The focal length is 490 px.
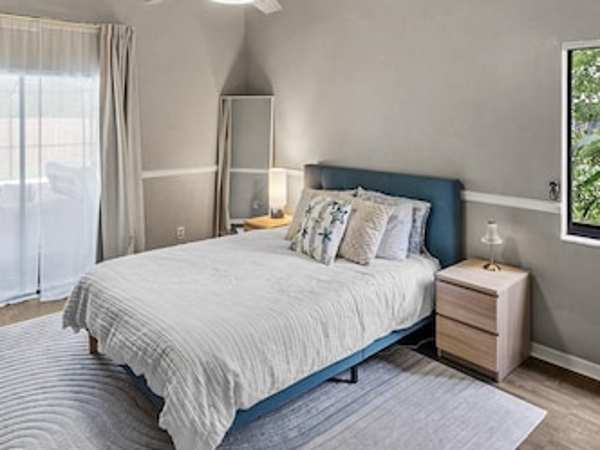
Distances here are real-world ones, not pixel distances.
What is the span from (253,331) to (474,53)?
2371 millimetres

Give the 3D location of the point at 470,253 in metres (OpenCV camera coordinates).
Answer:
(1.22, 0.17, 3.56)

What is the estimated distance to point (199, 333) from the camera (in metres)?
2.34

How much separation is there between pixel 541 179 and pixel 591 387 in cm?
123

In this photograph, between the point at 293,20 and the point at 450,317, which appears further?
the point at 293,20

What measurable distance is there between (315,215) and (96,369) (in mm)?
1689

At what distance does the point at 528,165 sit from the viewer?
3.14m

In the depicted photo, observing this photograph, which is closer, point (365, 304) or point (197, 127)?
point (365, 304)

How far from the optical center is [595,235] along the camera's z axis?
3.18 metres

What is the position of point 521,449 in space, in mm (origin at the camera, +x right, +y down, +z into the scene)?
(1059, 1037, 2560)

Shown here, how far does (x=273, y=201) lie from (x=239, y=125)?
0.91 metres

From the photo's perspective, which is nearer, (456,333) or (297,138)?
(456,333)

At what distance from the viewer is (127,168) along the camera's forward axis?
4.41 meters

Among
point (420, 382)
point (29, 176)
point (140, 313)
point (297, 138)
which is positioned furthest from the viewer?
point (297, 138)

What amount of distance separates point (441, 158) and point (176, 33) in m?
2.87

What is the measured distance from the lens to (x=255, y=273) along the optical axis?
3.05 m

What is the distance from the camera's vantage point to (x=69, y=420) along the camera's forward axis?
2707 millimetres

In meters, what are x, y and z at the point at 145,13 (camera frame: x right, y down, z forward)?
(-1.48, -2.02, 4.33)

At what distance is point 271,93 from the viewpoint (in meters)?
4.94

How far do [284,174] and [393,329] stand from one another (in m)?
2.22

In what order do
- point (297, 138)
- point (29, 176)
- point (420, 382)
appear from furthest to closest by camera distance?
point (297, 138), point (29, 176), point (420, 382)

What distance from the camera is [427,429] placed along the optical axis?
2681 mm

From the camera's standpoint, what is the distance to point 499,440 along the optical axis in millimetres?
2618
